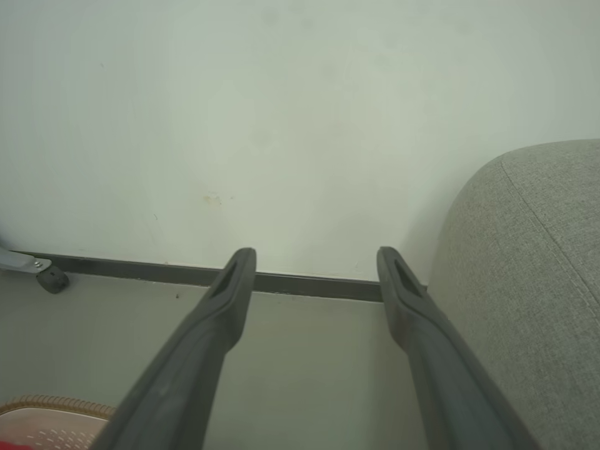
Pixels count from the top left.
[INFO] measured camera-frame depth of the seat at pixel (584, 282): 0.144 metres
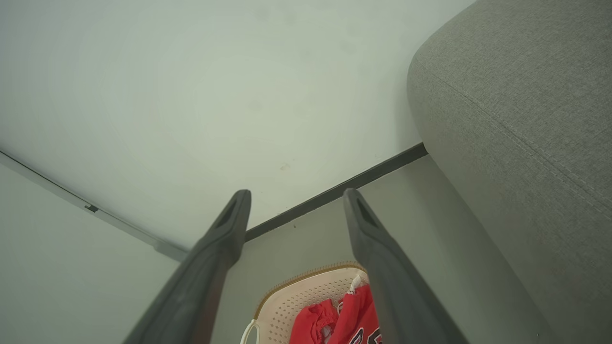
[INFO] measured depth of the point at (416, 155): 0.667 metres
